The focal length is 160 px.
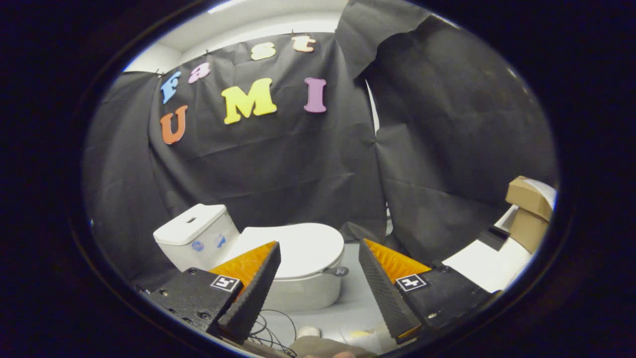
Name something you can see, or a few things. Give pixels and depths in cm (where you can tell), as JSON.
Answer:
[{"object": "pale floor", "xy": [355, 298], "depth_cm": 50.2}, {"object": "white tank", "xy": [195, 233], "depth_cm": 37.7}, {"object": "small white toilet", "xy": [302, 288]}]

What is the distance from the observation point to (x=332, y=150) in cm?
106.1

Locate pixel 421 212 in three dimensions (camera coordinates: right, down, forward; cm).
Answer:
(45.7, 16.6, 62.8)

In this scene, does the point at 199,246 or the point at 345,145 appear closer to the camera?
the point at 199,246

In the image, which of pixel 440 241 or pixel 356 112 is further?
pixel 356 112

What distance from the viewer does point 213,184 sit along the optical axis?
1.010 m

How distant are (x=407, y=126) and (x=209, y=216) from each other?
0.951 m

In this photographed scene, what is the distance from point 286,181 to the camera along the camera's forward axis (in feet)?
3.541

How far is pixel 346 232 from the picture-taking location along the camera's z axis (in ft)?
3.667

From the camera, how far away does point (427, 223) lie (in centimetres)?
58.1

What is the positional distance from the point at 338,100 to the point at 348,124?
206 mm

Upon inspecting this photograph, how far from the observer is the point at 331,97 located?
3.100 ft

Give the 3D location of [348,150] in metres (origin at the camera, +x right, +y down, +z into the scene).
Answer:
(0.170, -0.231, 1.021)

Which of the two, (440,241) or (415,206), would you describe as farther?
(415,206)

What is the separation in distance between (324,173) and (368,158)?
12.73 inches

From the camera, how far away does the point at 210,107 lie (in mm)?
845

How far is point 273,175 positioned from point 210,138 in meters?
0.594

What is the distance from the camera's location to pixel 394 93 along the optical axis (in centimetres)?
59.5
